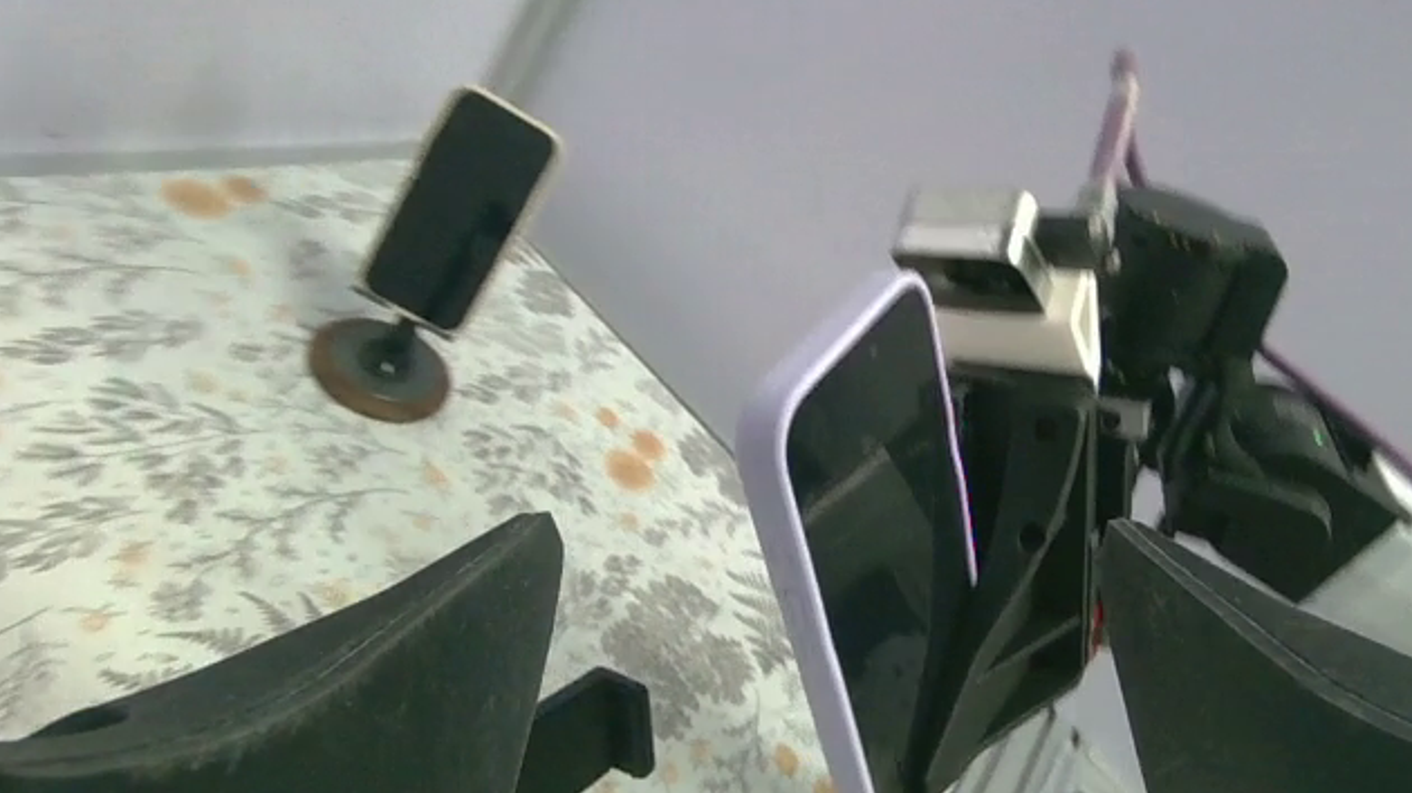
the phone at 489,155 length (centimeters):
15
width across the phone at 489,155 (centimeters):
7
viewer distance to the phone at 489,155 (centimeters):
59
